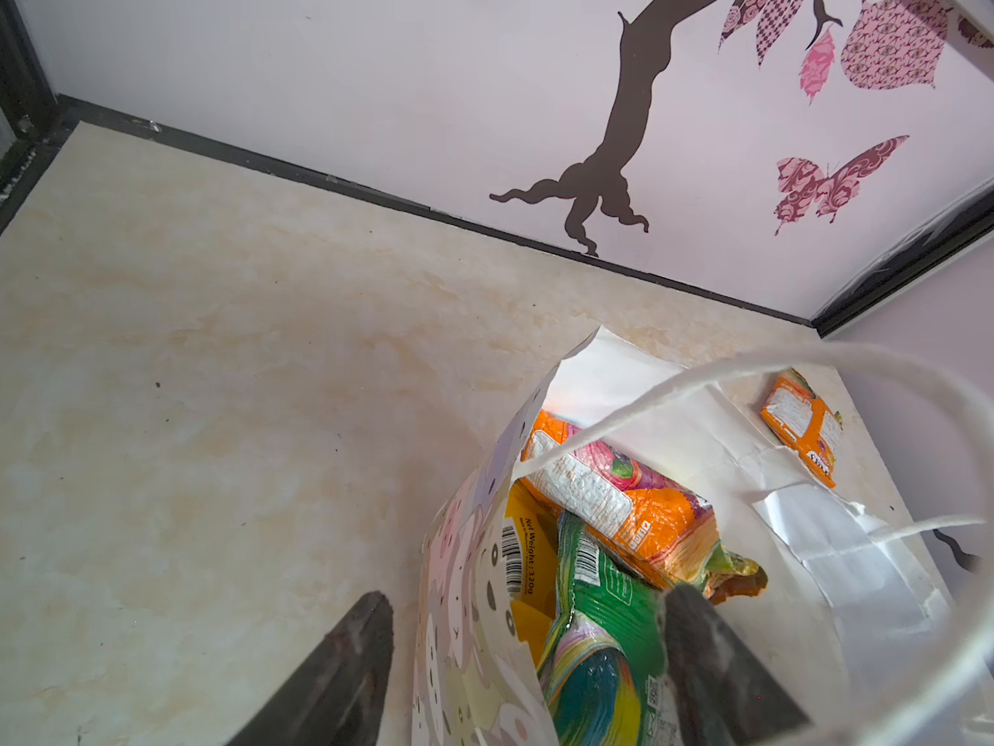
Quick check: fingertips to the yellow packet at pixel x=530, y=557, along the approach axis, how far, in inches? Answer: 4.3
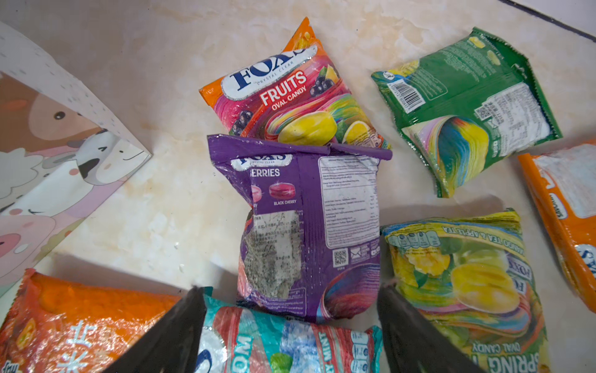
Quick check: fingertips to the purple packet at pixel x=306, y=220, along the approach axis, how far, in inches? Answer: 2.2
